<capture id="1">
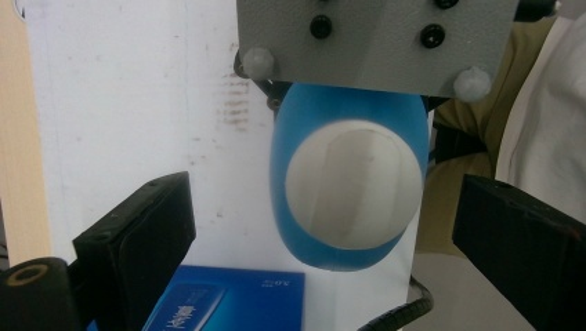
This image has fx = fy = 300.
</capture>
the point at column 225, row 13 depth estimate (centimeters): 35
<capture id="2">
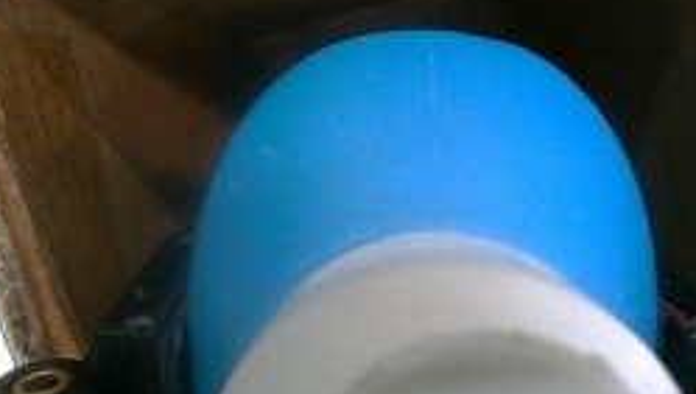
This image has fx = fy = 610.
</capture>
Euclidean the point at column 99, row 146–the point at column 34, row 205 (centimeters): 2
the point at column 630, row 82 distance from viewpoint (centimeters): 11
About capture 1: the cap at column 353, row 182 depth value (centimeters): 6
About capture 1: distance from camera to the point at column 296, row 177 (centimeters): 7
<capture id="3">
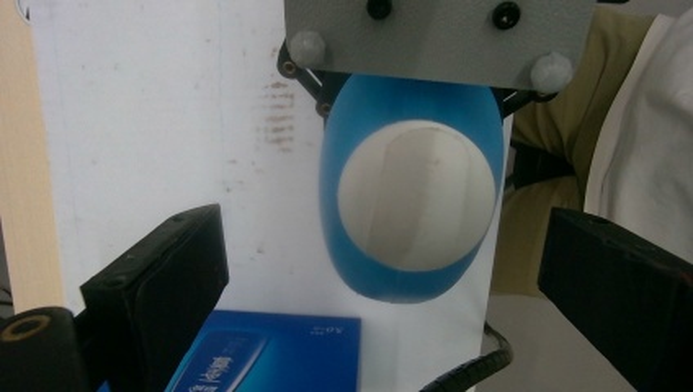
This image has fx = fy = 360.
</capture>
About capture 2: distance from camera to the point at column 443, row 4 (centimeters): 21
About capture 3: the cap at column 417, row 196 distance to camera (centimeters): 7
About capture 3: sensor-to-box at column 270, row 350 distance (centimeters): 35
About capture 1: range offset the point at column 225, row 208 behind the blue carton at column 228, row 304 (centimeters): 6
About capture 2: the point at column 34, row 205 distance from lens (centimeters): 8
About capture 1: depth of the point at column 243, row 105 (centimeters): 37
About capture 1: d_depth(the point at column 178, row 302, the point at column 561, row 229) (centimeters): 27
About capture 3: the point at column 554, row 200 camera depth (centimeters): 49
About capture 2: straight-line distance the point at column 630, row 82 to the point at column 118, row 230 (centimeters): 9
